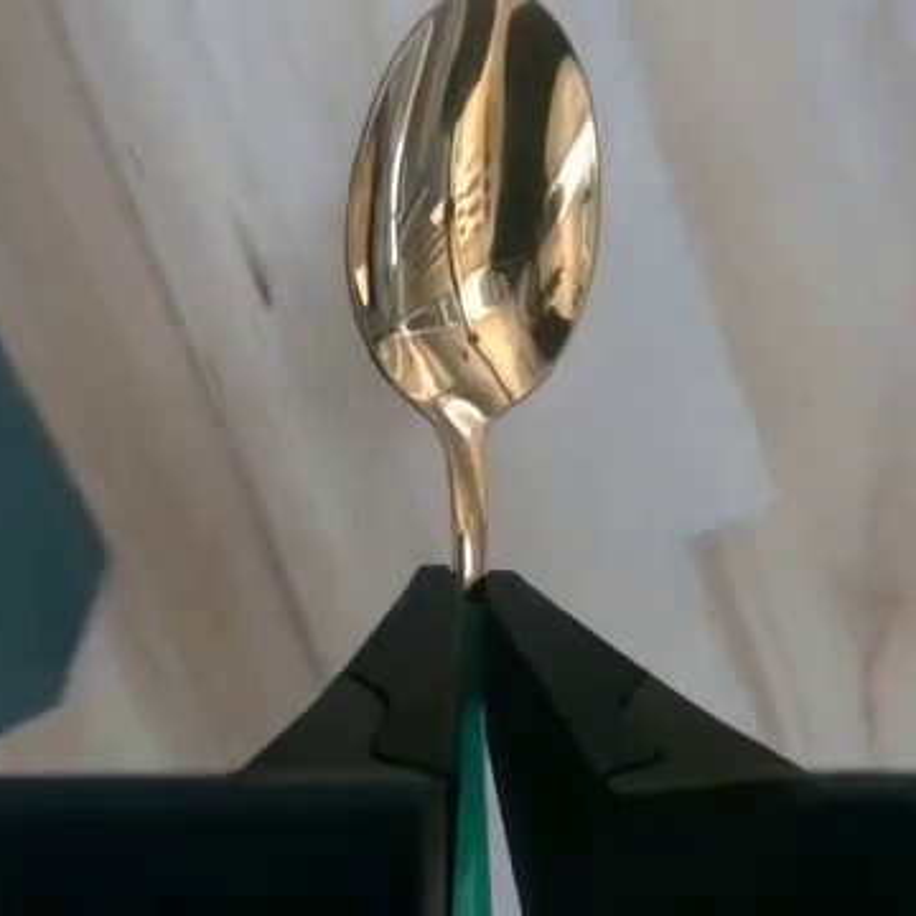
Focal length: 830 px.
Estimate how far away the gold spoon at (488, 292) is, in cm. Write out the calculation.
Actual span ≈ 3.0 cm
Edges: (348, 284), (584, 299)
Apparent span = √((584 - 348)² + (299 - 284)²) = 236 px
Depth = focal length · actual span / apparent span = 830 · 3.0 / 236 = 10.6 cm
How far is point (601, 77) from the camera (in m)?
0.153
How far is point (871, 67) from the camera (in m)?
0.160
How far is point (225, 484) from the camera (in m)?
0.148
